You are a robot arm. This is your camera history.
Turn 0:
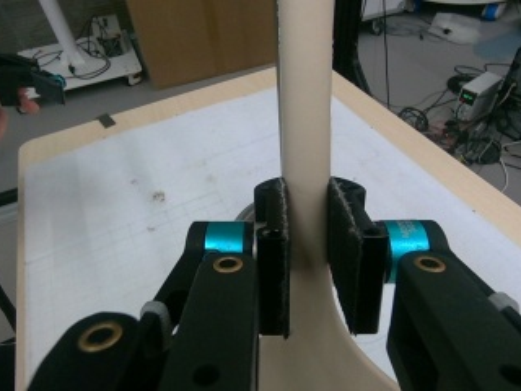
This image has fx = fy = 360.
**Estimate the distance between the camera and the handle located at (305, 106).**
94 mm

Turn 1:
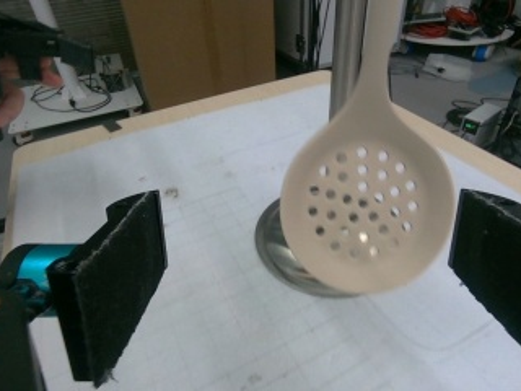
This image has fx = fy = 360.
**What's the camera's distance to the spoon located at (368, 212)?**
205 mm

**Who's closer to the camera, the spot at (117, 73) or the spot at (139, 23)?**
the spot at (139, 23)

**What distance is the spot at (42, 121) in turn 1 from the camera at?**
1867 mm

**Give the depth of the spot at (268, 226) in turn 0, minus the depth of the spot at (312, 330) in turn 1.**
-192 mm

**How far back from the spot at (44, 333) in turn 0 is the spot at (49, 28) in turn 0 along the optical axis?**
1926 mm

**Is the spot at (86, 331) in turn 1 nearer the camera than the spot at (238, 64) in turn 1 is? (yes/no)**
yes

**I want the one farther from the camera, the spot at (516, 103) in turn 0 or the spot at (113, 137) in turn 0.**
the spot at (516, 103) in turn 0

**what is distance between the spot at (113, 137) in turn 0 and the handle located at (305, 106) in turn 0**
554 mm

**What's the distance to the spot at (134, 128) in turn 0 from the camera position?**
618 mm

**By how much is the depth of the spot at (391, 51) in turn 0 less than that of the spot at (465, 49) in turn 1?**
419 mm

